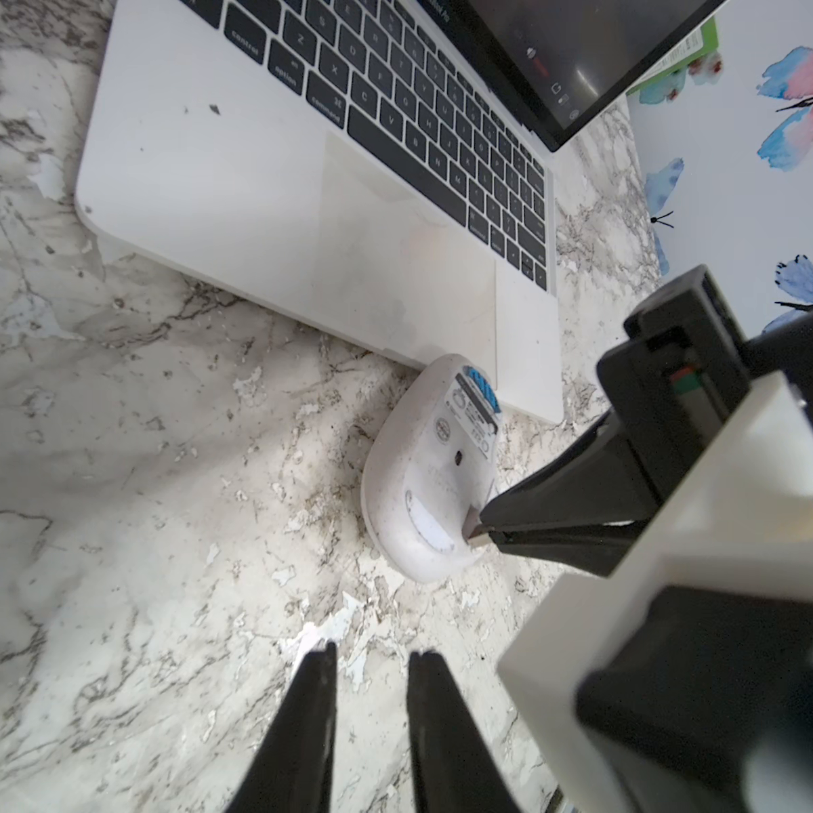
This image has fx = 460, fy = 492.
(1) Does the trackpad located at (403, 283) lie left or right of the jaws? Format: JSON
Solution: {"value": "right"}
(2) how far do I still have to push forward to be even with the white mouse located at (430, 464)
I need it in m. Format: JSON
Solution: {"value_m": 0.097}
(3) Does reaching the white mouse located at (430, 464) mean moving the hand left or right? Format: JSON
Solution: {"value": "right"}
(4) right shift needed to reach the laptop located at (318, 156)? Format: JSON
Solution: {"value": false}
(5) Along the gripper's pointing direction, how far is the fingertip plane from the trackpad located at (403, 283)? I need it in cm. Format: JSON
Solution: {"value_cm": 17.5}
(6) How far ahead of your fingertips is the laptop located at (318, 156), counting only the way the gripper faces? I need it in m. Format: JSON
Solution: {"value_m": 0.171}
